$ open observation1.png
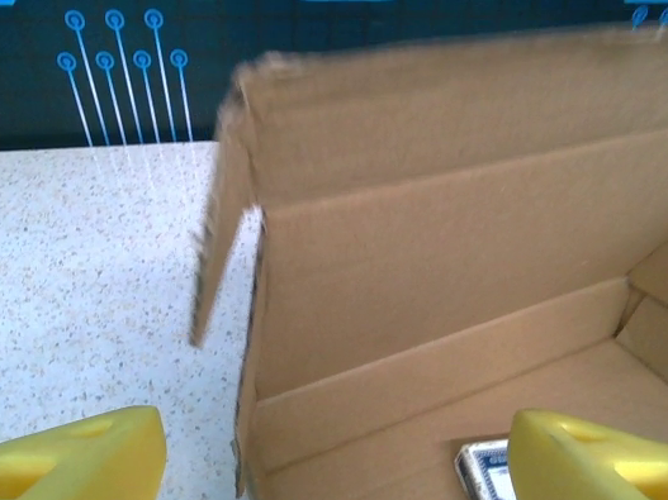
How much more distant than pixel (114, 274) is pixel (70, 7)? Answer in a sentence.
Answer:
Taking pixel (114, 274) as the reference, pixel (70, 7) is farther away by 3.1 inches.
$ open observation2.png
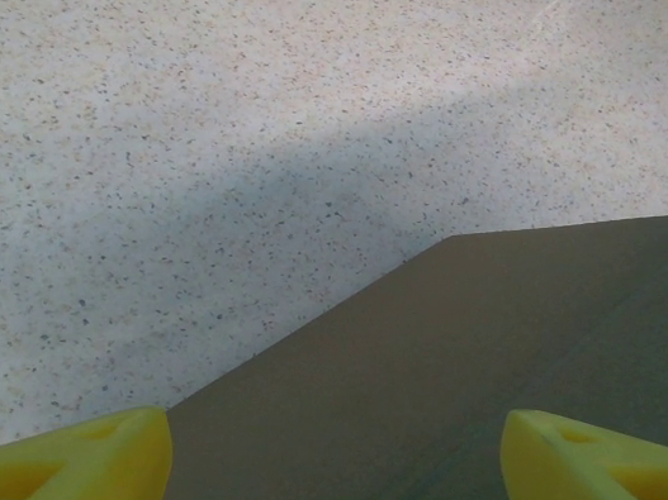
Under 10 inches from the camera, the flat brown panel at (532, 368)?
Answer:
yep
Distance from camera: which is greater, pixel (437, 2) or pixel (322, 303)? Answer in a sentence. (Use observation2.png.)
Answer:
Measured from the camera, the farther of pixel (437, 2) and pixel (322, 303) is pixel (437, 2).
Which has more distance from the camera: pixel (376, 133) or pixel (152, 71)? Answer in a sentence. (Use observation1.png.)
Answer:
Out of pixel (152, 71) and pixel (376, 133), the one further from the camera is pixel (152, 71).
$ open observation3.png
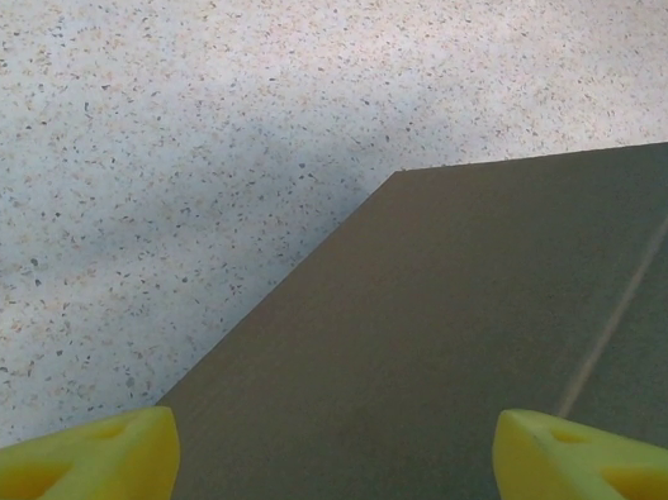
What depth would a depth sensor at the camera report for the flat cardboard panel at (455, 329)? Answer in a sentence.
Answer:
As far as I can tell, the flat cardboard panel at (455, 329) is 6.5 inches from the camera.
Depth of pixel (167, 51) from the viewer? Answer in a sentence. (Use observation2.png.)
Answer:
Pixel (167, 51) appears at a camera distance of 14.5 inches.
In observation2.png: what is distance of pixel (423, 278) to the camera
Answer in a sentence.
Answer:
Pixel (423, 278) lies at roughly 10.9 inches from the camera.
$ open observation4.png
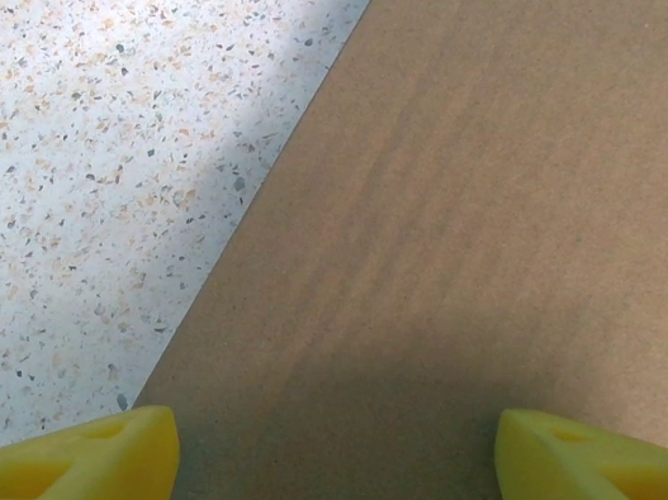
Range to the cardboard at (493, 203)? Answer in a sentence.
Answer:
The cardboard at (493, 203) appears at a camera distance of 4.3 inches.
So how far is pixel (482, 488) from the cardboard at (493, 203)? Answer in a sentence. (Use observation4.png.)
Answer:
Going straight from pixel (482, 488) to the cardboard at (493, 203) covers 2.3 inches.
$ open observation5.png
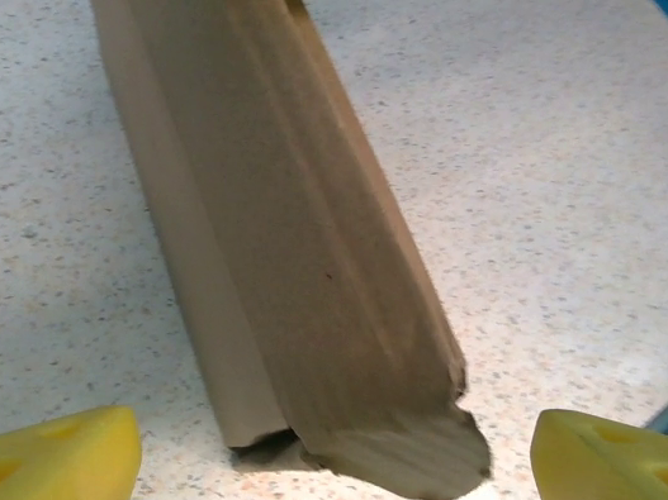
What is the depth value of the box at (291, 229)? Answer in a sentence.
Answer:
Measured from the camera, the box at (291, 229) is 4.4 inches away.
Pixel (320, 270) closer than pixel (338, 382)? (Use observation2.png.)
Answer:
nope
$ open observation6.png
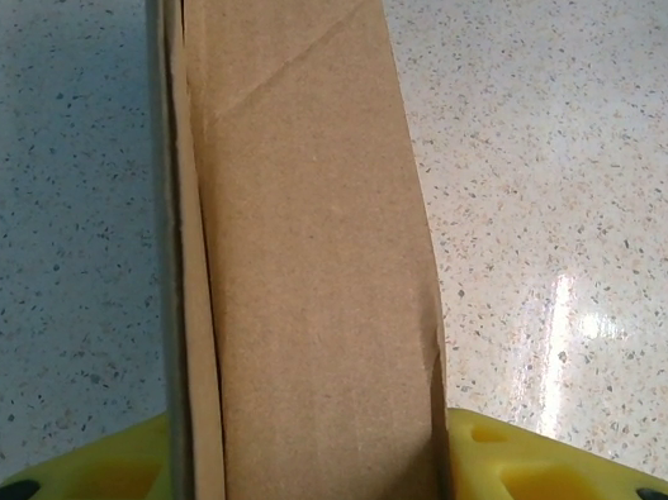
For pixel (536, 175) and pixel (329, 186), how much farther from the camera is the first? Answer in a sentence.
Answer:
With pixel (329, 186) set to zero depth, pixel (536, 175) sits at 8.5 inches.
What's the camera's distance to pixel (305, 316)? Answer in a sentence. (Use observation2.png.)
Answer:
In camera coordinates, pixel (305, 316) has a depth of 12.4 inches.
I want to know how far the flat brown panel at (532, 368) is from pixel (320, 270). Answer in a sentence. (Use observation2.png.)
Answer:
Pixel (320, 270) lies at a distance from the flat brown panel at (532, 368) of about 7.9 inches.
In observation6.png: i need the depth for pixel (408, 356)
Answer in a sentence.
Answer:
Seen from the camera, pixel (408, 356) lies at a depth of 3.2 inches.
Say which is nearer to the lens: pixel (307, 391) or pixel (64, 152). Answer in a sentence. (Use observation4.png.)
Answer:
Between pixel (307, 391) and pixel (64, 152), the one closer to the camera is pixel (307, 391).
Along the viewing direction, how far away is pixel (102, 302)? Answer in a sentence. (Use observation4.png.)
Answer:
Pixel (102, 302) lies at roughly 6.9 inches from the camera.
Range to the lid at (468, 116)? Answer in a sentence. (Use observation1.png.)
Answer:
Seen from the camera, the lid at (468, 116) lies at a depth of 4.6 inches.
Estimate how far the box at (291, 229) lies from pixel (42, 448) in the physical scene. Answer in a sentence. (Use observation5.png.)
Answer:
distance from pixel (42, 448) to the box at (291, 229) is roughly 2.5 inches
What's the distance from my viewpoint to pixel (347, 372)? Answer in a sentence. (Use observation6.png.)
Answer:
Pixel (347, 372) is at a depth of 3.1 inches.
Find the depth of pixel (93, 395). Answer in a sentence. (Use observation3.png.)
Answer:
Pixel (93, 395) is at a depth of 9.9 inches.
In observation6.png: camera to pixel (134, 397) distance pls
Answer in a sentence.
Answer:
Pixel (134, 397) sits 9.2 inches from the camera.
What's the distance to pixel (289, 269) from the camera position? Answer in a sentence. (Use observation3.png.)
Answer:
The range from the camera to pixel (289, 269) is 12.1 inches.
